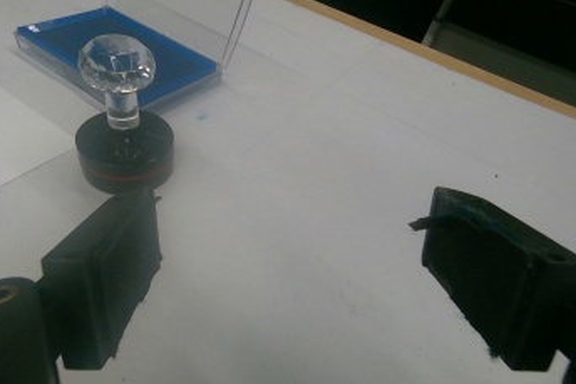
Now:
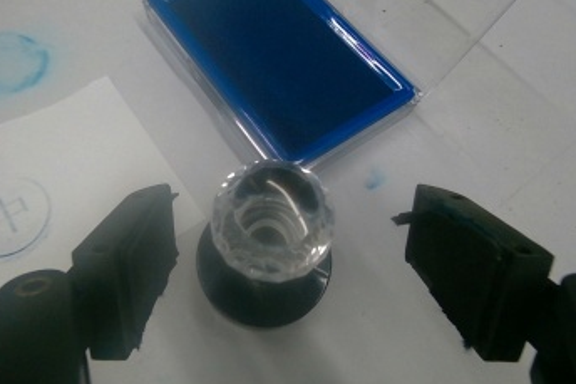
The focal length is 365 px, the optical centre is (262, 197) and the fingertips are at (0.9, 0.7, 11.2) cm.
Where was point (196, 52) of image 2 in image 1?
[64, 56]
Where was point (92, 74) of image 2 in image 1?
out of view
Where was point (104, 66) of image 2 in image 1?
out of view
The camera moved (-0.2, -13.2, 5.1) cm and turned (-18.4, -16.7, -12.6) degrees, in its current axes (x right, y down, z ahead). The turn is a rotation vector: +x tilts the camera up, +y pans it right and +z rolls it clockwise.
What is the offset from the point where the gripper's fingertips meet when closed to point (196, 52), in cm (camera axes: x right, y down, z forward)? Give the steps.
Match in image 1: (64, 56)
Lens distortion: small
Without the rotation = (64, 56) rotated by (18.4, 16.7, 12.6) degrees = (210, -114)
Disparity in y = -114 − 52 = -166 px
Pixels from centre = -114 − 197 = -311 px
Depth = (focal length × move down − pixels from centre × move ahead) / disparity = (365 × (-13.2) − (-311) × 5.1) / (-166) = (-4818 − (-1586.1)) / (-166) = -3231.9 / (-166) = 19.5 cm
Right of the camera = (x − centre x) × depth / focal length = (196 − 262) × 19.5 / 365 = -3.5 cm
Down from the camera = (y − centre y) × depth / focal length = (52 − 197) × 19.5 / 365 = -7.7 cm
Offset = (right, down, depth) − fingertips = (-3.5, -7.7, 19.5) − (0.9, 0.7, 11.2) = (-4.4, -8.4, 8.3) cm
Between the fingers? no
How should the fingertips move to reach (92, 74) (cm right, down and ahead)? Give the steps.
Match in image 1: out of view, so can't triangulate
Depth by eye ≈ 19.9 cm
Right of the camera = (x − centre x) × depth / focal length = (92 − 262) × 19.9 / 365 = -9.3 cm
Down from the camera = (y − centre y) × depth / focal length = (74 − 197) × 19.9 / 365 = -6.7 cm
Offset = (right, down, depth) − fingertips = (-9.3, -6.7, 19.9) − (0.9, 0.7, 11.2) = (-10.2, -7.4, 8.7) cm
Between the fingers? no
